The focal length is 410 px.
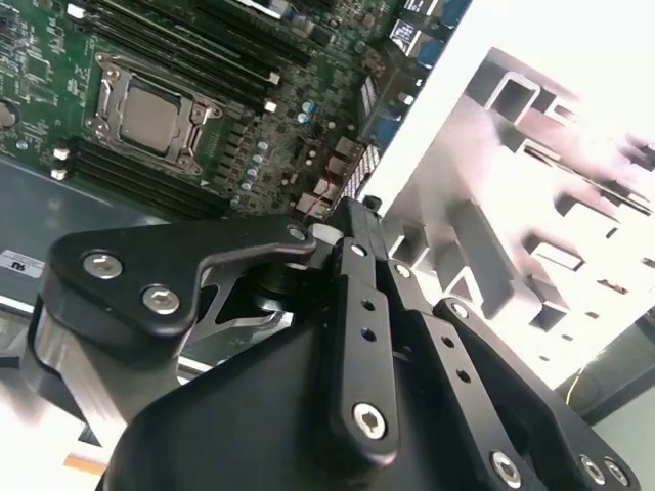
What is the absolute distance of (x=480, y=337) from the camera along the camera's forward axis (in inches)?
4.39

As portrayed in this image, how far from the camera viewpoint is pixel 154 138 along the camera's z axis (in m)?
0.34

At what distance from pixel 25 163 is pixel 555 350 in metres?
0.59

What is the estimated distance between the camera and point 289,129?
0.34m

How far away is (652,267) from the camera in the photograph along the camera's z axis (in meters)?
0.42

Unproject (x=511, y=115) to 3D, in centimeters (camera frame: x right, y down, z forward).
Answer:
(13.9, -9.6, 30.3)

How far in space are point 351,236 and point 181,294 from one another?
2.80 inches

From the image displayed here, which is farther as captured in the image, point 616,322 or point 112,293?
point 616,322

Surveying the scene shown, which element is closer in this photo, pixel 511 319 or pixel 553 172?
pixel 511 319

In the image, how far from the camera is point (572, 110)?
0.32m

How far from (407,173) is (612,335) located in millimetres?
425

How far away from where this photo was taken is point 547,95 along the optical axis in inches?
12.29

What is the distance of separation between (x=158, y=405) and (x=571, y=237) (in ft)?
1.39

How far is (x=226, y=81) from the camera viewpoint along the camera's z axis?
0.31m

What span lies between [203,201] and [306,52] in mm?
159

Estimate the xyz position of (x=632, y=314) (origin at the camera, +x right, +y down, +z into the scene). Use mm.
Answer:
(343, 81, 448)

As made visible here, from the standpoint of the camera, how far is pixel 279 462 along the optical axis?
0.06m

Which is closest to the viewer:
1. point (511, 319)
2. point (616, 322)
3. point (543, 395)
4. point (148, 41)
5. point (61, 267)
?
point (61, 267)

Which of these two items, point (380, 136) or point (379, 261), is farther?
point (380, 136)

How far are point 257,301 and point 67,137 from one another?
0.33m

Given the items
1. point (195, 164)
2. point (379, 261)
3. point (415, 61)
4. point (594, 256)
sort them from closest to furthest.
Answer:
point (379, 261), point (415, 61), point (195, 164), point (594, 256)

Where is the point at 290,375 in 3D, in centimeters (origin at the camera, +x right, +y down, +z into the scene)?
(-0.7, 2.5, 7.6)

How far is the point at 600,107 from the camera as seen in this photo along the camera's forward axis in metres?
0.33
